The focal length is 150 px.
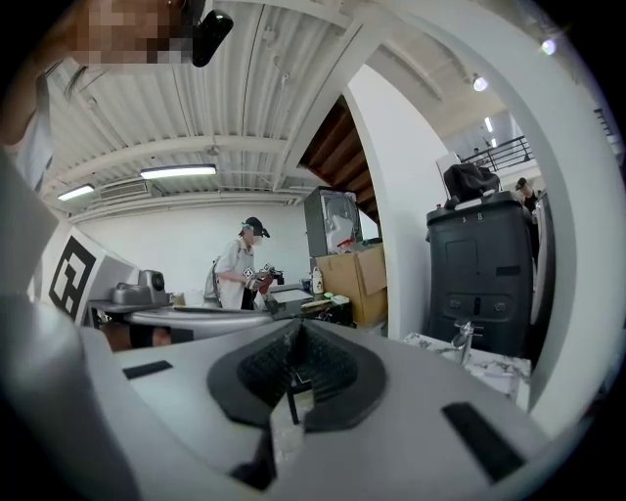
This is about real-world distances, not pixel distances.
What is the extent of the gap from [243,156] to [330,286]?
2.311 meters

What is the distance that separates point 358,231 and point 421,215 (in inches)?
34.10

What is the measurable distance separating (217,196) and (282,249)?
1753 millimetres

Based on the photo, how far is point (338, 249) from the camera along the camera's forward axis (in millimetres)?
1337

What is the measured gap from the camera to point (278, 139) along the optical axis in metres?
1.832

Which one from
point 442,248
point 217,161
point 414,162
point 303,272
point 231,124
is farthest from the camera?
point 303,272

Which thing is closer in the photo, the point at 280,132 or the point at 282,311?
the point at 282,311

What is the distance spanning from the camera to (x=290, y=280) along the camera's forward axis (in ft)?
10.774

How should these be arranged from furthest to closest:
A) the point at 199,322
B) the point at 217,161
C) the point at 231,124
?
the point at 217,161 > the point at 231,124 > the point at 199,322

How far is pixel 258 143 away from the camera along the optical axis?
5.682 feet

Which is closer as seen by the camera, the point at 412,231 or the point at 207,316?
the point at 207,316

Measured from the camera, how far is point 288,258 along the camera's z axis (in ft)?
10.936

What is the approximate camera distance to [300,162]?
2.239 metres

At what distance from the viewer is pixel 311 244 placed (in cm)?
195.8

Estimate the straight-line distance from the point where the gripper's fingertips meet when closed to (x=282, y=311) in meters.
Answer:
0.791

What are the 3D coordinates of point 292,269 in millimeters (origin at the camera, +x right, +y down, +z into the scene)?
(-275, 441, 3341)

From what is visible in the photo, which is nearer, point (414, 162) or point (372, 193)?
point (414, 162)

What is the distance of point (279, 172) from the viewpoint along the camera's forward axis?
7.475 ft

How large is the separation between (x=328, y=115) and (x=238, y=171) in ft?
5.285

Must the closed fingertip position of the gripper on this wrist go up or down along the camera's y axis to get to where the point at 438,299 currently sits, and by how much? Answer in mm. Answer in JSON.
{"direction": "down", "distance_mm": 215}

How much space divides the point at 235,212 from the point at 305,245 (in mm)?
1783

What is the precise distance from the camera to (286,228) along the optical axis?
11.244 ft

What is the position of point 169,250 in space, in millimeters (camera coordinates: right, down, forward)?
(-2775, 13, 2402)

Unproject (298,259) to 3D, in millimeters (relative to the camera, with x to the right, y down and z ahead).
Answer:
(-144, 222, 3428)

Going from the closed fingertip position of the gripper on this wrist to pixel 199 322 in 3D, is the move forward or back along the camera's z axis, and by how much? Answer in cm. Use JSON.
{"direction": "back", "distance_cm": 2.4}

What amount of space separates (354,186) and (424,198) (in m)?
1.445

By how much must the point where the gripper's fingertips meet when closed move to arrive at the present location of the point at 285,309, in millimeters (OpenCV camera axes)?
(-113, 306, 744)
